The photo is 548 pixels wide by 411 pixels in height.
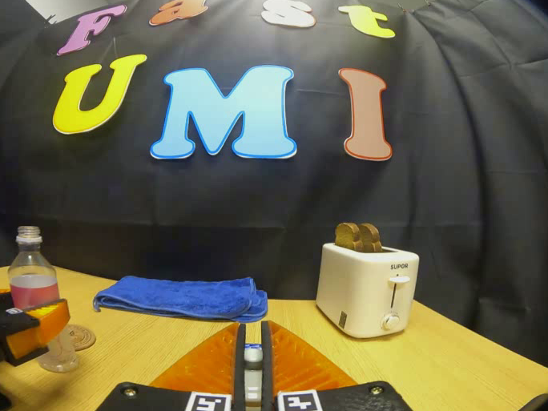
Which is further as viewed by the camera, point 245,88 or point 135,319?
point 245,88

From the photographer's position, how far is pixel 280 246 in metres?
0.58

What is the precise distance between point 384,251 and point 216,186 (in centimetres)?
38.8

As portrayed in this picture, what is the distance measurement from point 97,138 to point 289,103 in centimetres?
51.4

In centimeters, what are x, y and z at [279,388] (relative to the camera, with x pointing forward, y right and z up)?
(7.3, 0.4, -7.7)

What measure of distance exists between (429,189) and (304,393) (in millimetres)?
704

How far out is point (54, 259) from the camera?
55.7 cm

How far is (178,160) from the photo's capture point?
55.9 cm

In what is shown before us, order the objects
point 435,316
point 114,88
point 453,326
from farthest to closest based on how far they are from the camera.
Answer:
point 114,88, point 435,316, point 453,326

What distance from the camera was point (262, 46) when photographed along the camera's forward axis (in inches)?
24.36

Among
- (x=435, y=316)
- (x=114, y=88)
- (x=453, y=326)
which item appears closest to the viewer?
(x=453, y=326)

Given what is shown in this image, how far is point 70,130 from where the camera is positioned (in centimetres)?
51.9

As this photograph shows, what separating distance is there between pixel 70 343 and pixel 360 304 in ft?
1.37

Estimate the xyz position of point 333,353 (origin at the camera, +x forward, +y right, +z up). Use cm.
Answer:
(31.9, 9.6, -25.0)

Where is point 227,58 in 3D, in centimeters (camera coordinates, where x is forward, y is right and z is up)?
(60.3, -11.8, 47.2)

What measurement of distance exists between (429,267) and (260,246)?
0.47 metres

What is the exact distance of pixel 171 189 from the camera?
557 mm

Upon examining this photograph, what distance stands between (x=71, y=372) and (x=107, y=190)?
50.0 centimetres

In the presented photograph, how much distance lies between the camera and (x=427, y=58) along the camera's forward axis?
0.63 meters

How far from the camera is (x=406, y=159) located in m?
0.63

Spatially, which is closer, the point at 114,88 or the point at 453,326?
the point at 453,326

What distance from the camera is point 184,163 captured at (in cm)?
56.0
